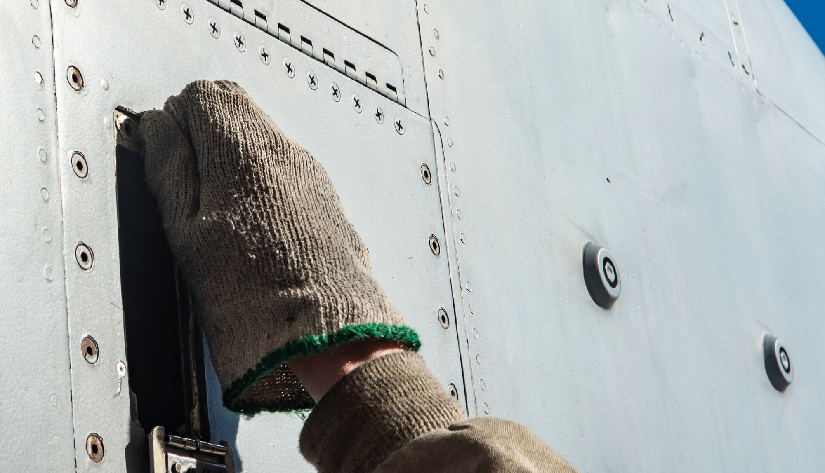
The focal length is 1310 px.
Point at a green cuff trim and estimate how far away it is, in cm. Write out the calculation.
Pixel: (306, 350)
Edge pixels: (223, 394), (405, 325)
Size in pixels = √((405 - 223)² + (394 - 325)²) = 195 px
Real size ≈ 10.0 cm
Distance = focal length × real size / size in pixels = 1310 × 10.0 / 195 = 67.2 cm
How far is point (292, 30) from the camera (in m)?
0.868
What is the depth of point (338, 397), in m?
0.678
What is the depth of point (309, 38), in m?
0.881
